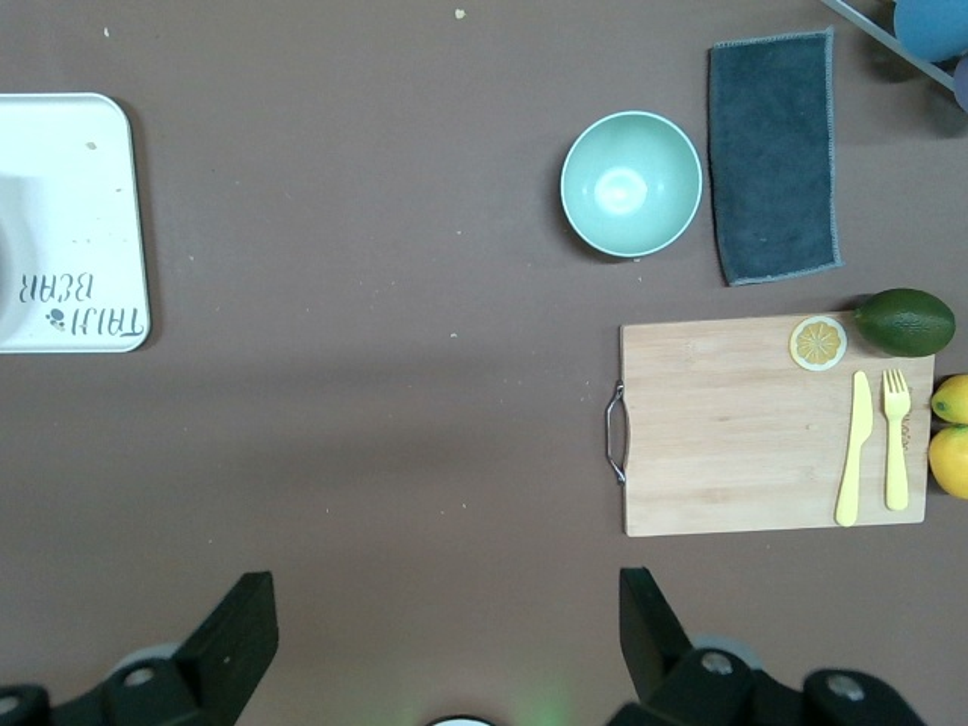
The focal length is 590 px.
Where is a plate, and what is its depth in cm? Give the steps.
Pixel: (71, 256)
Edge pixels: (74, 94), (74, 351)
Apparent size = 351 - 94 = 257 px
Actual size ≈ 26.9 cm
Distance from the camera = focal length * actual size / apparent size = 590 * 26.9 / 257 = 61.8 cm
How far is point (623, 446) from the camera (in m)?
0.645
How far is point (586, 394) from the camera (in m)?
0.639
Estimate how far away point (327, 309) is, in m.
0.630
